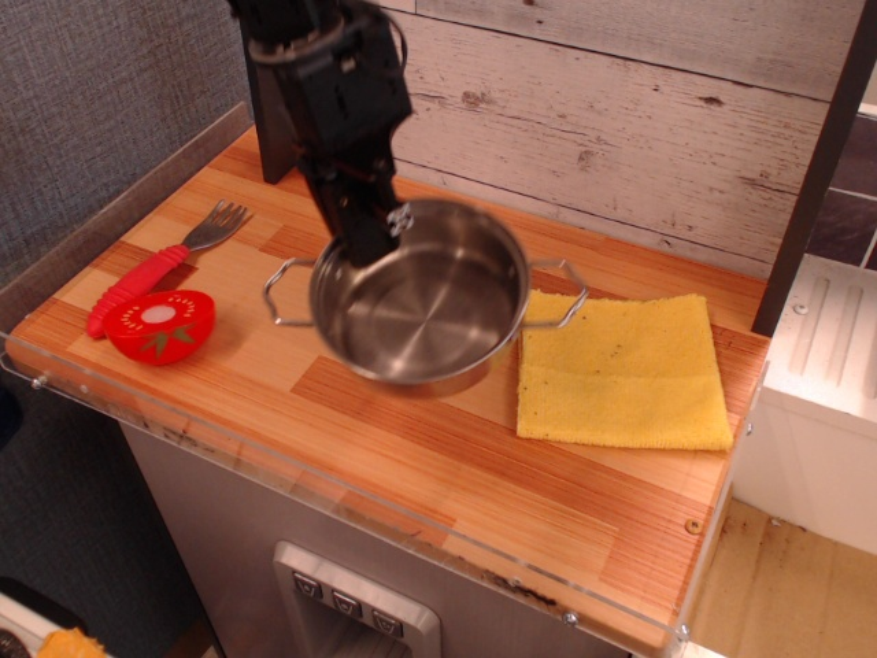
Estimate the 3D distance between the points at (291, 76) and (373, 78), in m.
0.036
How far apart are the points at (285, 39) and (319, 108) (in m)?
0.030
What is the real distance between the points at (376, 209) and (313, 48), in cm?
6.7
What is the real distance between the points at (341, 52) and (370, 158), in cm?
4.5
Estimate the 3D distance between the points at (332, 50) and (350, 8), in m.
0.027
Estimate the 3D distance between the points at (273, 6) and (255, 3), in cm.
0.7
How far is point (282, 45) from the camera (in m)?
0.326
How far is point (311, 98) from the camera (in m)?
0.339
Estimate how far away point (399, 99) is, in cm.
35.9
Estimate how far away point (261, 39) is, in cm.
33.0
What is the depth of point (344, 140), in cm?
35.4
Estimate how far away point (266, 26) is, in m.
0.326
